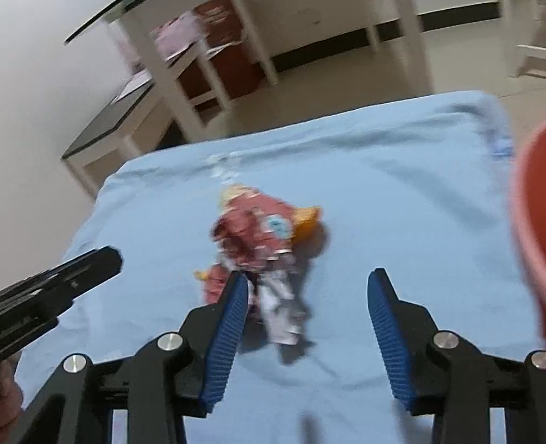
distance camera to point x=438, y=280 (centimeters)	18.5
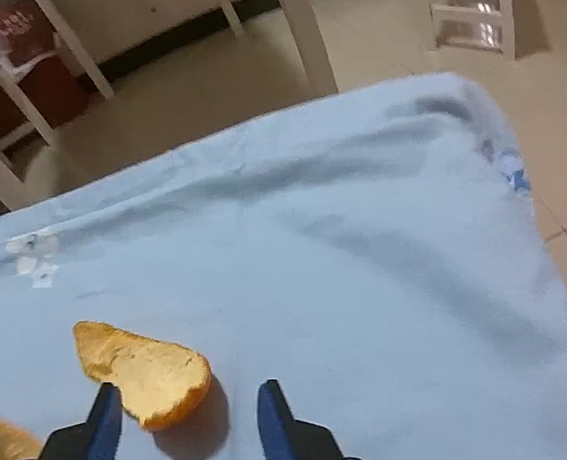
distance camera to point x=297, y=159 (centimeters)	21.8
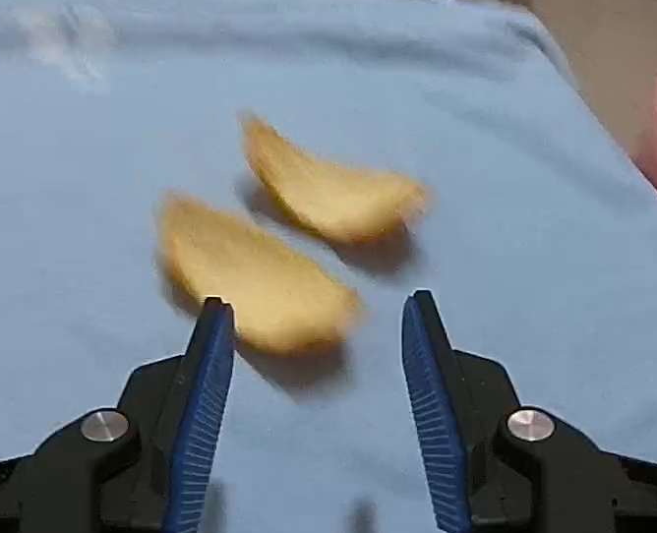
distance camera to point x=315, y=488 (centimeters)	17.0
